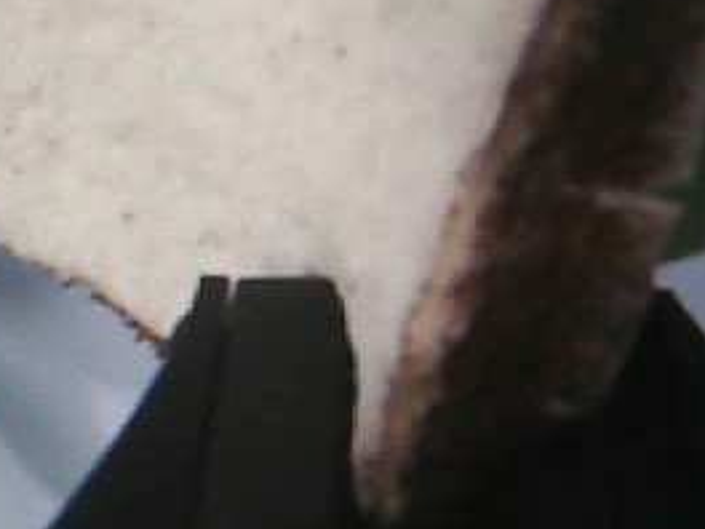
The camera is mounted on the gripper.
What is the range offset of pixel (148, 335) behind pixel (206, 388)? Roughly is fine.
About 6 cm.
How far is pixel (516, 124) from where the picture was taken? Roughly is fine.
About 8 cm.
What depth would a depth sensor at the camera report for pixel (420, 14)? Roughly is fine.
About 11 cm.
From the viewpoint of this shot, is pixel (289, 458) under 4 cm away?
No.
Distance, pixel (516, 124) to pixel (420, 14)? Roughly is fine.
About 3 cm.
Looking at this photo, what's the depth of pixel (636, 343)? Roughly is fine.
About 10 cm.
